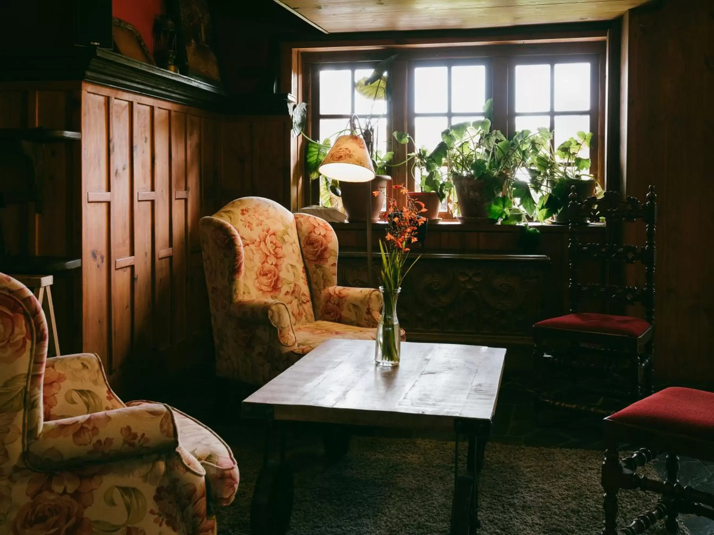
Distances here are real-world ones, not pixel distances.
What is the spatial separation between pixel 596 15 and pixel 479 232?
4.74 feet

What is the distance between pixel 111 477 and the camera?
161 cm

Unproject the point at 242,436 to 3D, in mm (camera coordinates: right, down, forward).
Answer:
(-506, 744, 3247)

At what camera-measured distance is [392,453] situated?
10.0ft

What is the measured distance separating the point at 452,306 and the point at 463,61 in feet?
5.46

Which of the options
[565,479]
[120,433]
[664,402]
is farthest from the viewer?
[565,479]

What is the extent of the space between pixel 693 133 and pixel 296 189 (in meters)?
2.43

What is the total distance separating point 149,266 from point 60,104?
1.05 m

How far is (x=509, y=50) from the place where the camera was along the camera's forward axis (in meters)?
4.79

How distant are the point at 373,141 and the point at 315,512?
3007 millimetres

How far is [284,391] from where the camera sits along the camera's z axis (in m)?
2.28

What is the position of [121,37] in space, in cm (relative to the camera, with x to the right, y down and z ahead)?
(-120, -118, 377)

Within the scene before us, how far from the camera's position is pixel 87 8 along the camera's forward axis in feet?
10.7

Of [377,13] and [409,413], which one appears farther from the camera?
[377,13]

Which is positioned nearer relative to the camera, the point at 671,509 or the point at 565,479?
the point at 671,509

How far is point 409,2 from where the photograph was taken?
406 cm

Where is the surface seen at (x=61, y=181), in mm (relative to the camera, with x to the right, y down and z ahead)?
(-1344, -391, 3356)

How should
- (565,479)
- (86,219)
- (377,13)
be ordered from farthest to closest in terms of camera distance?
(377,13) > (86,219) > (565,479)

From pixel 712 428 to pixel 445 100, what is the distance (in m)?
3.41

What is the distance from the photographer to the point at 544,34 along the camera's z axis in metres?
4.65

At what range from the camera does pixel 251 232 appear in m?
3.61

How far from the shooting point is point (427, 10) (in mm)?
4237
